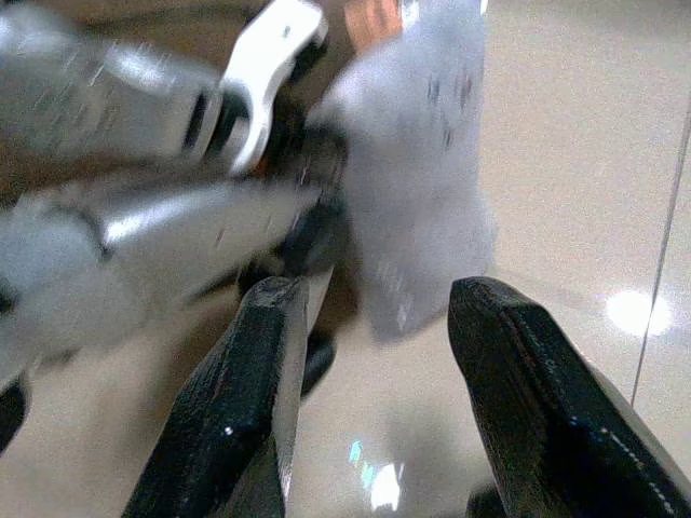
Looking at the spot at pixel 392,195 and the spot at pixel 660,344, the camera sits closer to the spot at pixel 392,195.
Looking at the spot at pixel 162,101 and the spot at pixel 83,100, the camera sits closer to the spot at pixel 83,100.
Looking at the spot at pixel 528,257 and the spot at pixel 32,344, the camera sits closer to the spot at pixel 32,344.
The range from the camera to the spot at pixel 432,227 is 51.9 cm.
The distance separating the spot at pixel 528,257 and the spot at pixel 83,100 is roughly 60.7 cm.
